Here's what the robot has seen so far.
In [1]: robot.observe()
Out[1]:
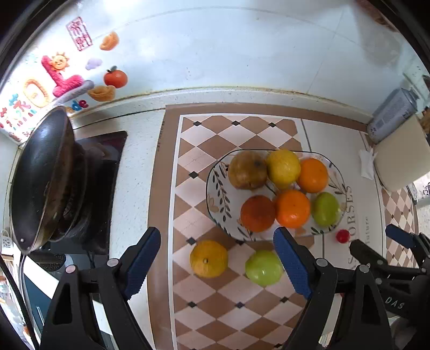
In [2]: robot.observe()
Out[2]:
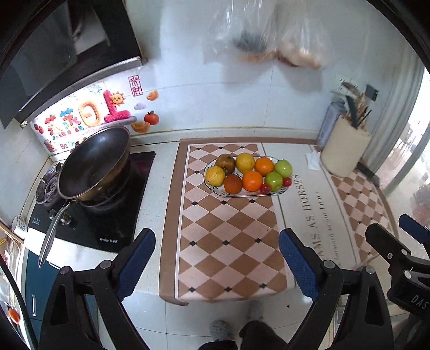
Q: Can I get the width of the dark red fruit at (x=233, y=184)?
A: 2.1 in
